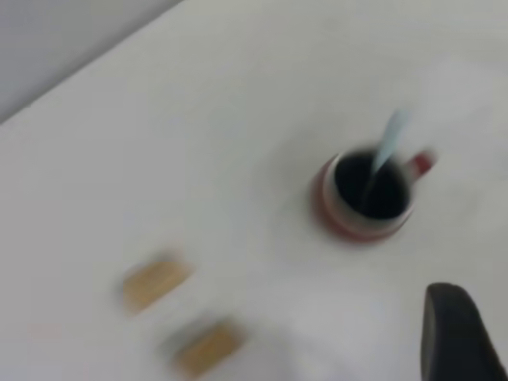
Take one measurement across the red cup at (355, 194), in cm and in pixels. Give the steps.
True size ~ 9.1 cm
Opposite edges: (313, 193), (413, 196)
Size in pixels = sqrt((413 - 313)**2 + (196 - 193)**2) = 100 px
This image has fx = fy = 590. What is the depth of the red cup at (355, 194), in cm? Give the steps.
Depth = focal length * true size / size in pixels = 590 * 9.1 / 100 = 53.7 cm
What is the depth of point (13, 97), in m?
0.607
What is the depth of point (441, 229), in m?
0.603
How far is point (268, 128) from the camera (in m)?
0.616
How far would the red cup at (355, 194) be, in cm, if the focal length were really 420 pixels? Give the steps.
Depth = focal length * true size / size in pixels = 420 * 9.1 / 100 = 38.2 cm
